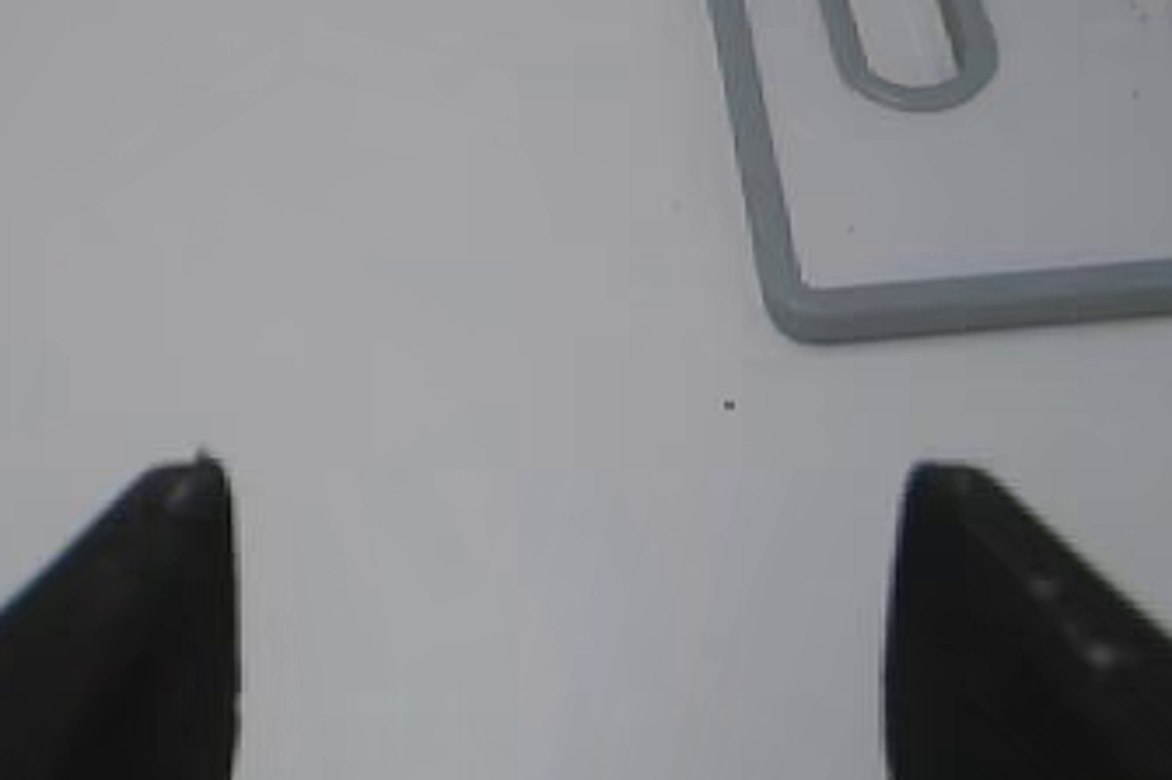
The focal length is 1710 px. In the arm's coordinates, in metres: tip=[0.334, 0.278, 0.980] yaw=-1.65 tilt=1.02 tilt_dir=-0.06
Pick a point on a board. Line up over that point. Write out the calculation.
Board: at (746, 50)
Where the gripper would land: below the picture
Gap right in the picture: about 0.044 m
Gap up in the picture: about 0.241 m
Picture right, in the arm's axes = (cos(yaw), sin(yaw)) = (cos(-1.65), sin(-1.65)) = (-0.079, -0.997)
Picture up, in the arm's axes = (-sin(yaw), cos(yaw)) = (0.997, -0.079)
Move = gap right * picture right + gap up * picture up = 0.044 * (-0.079, -0.997) + 0.241 * (0.997, -0.079) = (0.237, -0.063) m
New position = tip + move = (0.334, 0.278) + (0.237, -0.063) = (0.571, 0.215) m
Distance to move = sqrt(0.237^2 + (-0.063)^2) = 0.245 m
Lined up before moving (within 0.02 m)? 0.245 >= 0.02, so no
